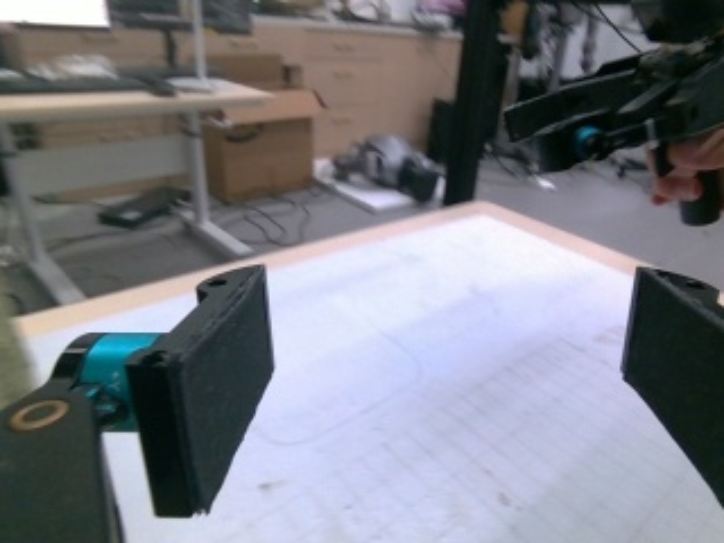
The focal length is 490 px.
**Point (720, 195) to point (417, 125), how far? (Unit: metres) Round it.**
around 3.32m

**Measured from the camera, is point (442, 381) farther than point (700, 78)?**
yes

**Depth to point (331, 53), please. (Unit: metres) Round it.**
around 2.84m

**how far away is point (722, 98) from point (700, 78)
(Unit: metres) Round it.**
around 0.02m

